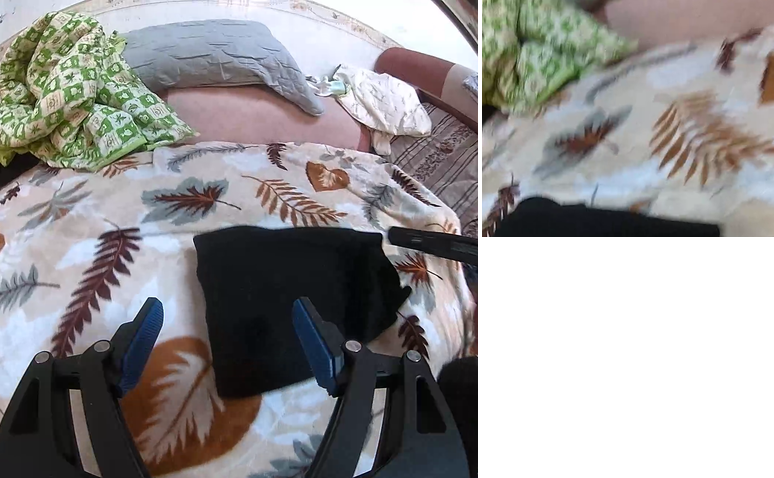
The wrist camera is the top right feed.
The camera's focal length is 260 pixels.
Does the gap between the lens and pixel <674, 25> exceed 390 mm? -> Yes.
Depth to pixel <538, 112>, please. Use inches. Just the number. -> 20.6
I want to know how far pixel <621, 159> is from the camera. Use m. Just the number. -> 0.298
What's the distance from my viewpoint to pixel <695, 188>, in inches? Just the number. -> 8.7
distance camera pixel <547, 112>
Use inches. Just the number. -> 19.8
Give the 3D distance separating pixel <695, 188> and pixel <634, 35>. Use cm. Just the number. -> 43.8
